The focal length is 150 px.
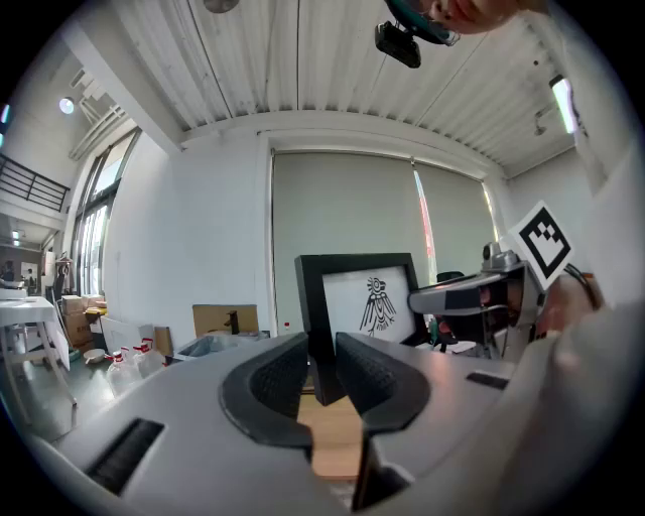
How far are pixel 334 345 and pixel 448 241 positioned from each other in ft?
7.308

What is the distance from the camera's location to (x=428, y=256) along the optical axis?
5.206 ft

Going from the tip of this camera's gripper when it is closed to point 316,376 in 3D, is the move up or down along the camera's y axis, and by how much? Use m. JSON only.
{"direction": "down", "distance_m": 0.035}

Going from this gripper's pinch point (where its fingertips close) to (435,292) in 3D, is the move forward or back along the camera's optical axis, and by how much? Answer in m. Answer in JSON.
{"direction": "forward", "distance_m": 0.022}

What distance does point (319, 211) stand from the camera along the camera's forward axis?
4.918 ft

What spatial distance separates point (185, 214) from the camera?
1177 mm

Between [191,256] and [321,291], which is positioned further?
[191,256]

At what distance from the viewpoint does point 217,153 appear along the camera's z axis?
50.18 inches

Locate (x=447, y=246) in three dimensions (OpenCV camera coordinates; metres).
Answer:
(1.586, -0.147, 1.612)

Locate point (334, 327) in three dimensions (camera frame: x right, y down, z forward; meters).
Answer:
(0.008, 0.052, 0.108)

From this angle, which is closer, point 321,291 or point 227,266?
point 321,291

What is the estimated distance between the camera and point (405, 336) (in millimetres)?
133

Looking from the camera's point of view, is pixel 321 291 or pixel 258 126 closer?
pixel 321 291

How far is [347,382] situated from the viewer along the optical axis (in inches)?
3.43

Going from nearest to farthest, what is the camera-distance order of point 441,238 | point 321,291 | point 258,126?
point 321,291 → point 258,126 → point 441,238

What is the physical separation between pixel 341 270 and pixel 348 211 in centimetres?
151.7

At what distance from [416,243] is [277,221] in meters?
1.536

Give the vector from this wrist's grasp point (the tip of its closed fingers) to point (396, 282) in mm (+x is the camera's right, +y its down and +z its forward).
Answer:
(65, -29, 30)

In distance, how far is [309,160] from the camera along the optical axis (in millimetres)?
1561

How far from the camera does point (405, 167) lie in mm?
1693

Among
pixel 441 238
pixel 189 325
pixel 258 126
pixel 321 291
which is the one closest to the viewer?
pixel 321 291

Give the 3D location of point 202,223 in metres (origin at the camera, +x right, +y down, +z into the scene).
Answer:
(-1.127, -0.325, 1.185)

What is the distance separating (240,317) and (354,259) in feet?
4.217

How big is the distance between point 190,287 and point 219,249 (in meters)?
0.458

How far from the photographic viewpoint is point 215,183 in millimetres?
1237

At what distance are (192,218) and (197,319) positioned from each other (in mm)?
957

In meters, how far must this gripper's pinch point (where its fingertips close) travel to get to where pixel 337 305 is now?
0.017
